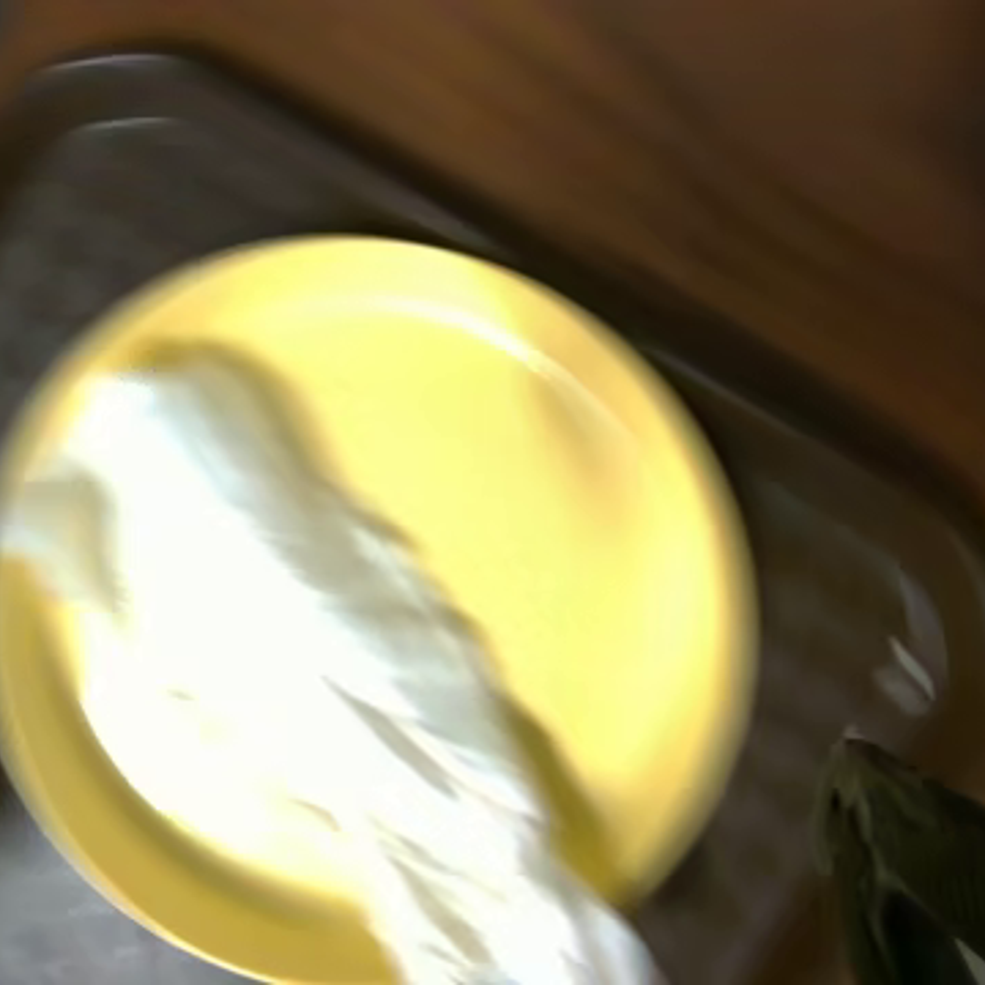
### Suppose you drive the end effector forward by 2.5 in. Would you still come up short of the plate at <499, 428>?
Yes.

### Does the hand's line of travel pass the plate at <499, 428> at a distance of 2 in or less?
Yes.

